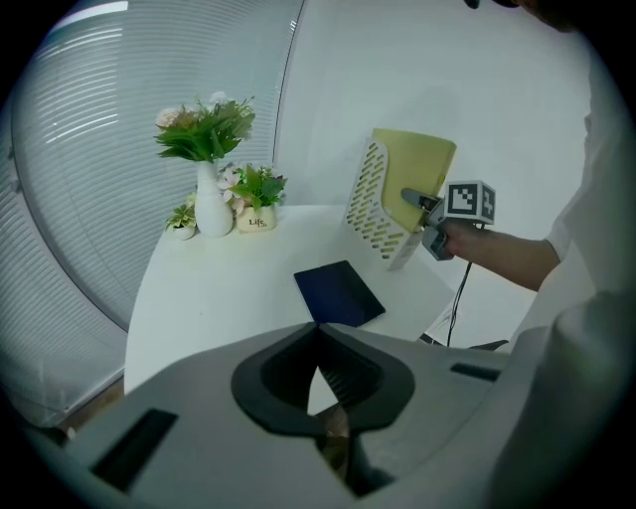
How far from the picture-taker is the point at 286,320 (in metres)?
0.250

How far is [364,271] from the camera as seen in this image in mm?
380

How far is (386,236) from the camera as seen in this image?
0.404m

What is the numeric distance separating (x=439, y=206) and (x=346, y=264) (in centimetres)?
24.6

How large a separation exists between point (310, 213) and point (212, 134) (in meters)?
0.412

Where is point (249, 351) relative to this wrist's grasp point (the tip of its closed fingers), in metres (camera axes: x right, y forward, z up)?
(-0.043, -0.045, 0.002)

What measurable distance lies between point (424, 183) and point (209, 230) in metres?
0.546

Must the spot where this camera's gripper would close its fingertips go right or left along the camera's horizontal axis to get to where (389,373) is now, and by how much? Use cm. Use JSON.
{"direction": "right", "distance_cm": 2.1}

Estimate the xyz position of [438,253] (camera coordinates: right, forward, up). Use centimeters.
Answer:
(24.7, 26.1, -0.1)

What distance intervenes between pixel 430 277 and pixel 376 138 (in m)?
0.460

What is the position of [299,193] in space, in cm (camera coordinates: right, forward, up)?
(-13.5, 101.5, 42.0)

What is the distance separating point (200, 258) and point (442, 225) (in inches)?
20.86

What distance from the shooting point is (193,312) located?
0.709ft

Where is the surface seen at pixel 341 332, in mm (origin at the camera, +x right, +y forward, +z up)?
(15, 91, -52)

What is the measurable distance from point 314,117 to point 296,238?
2.847ft

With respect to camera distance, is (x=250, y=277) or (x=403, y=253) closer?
(x=250, y=277)

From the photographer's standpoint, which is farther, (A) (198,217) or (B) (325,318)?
(A) (198,217)

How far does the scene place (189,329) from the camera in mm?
193

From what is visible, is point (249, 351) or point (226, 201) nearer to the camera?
point (249, 351)

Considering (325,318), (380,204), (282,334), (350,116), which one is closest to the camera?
(282,334)

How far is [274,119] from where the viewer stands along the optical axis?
0.619 meters

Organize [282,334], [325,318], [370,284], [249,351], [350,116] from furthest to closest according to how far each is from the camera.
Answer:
[350,116]
[370,284]
[325,318]
[282,334]
[249,351]

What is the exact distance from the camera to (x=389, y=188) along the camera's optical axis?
0.371 m

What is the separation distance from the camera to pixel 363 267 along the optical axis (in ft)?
1.284

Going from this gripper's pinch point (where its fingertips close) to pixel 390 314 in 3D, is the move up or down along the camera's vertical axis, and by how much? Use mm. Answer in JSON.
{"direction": "down", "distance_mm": 82}

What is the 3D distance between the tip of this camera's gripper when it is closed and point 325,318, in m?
0.165

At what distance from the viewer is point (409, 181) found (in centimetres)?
31.5
